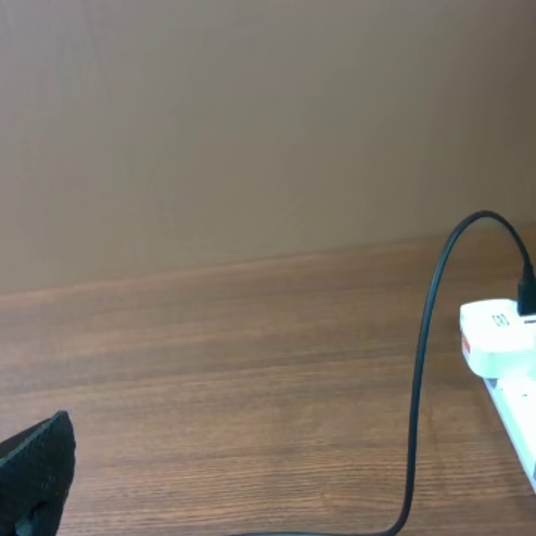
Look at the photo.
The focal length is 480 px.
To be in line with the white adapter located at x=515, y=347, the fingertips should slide 13.8 cm to the right.
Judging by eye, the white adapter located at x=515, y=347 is 32.2 cm from the camera.
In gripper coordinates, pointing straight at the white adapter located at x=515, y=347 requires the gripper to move down.
